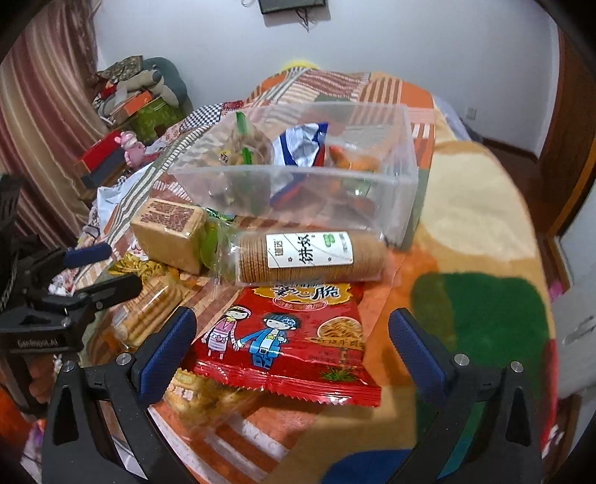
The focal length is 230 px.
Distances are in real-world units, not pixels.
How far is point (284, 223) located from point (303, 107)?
0.167 metres

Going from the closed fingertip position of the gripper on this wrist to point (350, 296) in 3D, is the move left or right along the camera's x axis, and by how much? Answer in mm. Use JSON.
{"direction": "right", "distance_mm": 37}

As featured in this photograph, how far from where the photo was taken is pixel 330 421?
0.366 ft

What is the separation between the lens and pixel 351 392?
0.262 ft

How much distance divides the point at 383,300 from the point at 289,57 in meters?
1.609

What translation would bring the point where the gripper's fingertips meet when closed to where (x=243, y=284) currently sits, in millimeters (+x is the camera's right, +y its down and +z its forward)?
(-34, -11, 23)

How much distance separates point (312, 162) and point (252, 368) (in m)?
0.199

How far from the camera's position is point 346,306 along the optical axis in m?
0.135

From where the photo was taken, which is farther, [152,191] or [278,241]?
[152,191]

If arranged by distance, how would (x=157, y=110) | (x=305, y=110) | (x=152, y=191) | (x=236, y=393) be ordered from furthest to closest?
(x=157, y=110) → (x=152, y=191) → (x=305, y=110) → (x=236, y=393)

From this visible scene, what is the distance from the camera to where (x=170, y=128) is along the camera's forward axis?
1040mm

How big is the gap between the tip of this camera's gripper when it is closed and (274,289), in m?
0.028

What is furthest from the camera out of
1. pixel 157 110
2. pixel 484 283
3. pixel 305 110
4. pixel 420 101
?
pixel 157 110

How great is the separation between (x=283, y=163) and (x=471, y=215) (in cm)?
21.7

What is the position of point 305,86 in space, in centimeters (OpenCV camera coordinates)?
(4.0, -46.6, 55.0)

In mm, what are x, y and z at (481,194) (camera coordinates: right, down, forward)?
(227, -63, 201)

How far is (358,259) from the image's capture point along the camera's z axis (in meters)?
0.157

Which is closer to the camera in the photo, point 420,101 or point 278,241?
point 278,241

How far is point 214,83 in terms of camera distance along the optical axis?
1.322m

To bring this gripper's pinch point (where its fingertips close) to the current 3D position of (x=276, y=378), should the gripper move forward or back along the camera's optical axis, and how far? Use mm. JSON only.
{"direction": "back", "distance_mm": 44}

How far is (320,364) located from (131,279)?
13.2cm

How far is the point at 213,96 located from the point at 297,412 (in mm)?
1901

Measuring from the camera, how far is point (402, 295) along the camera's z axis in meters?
0.163

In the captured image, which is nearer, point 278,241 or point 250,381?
point 250,381

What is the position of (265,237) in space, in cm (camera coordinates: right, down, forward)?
(-1.7, -0.6, 15.1)

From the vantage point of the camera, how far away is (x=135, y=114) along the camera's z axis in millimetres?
1102

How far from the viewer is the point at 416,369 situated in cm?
7.4
